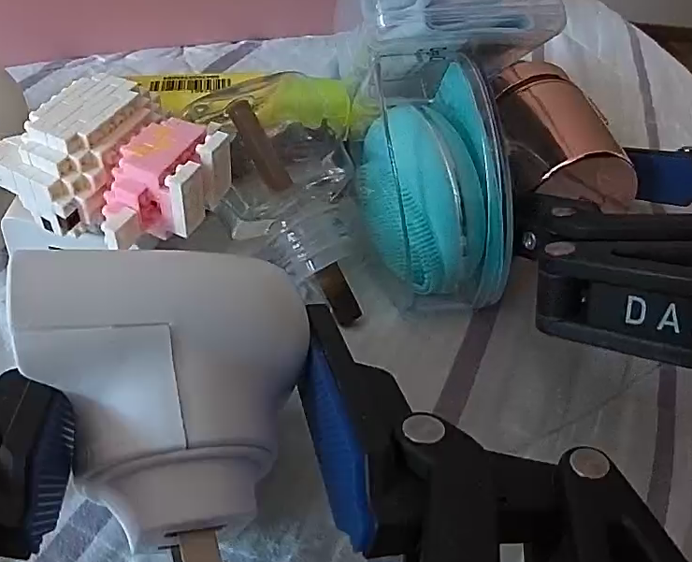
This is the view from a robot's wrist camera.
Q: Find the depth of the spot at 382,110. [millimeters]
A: Roughly 158 millimeters.
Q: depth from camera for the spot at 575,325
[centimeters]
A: About 12.1 centimeters.
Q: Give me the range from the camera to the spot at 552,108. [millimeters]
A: The camera is 169 millimeters from the spot at 552,108.
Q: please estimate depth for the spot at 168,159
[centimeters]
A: It's 11.5 centimeters away.
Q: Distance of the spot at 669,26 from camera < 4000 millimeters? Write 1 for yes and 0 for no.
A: 1
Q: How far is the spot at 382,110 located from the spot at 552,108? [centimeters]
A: They're about 5.8 centimeters apart.
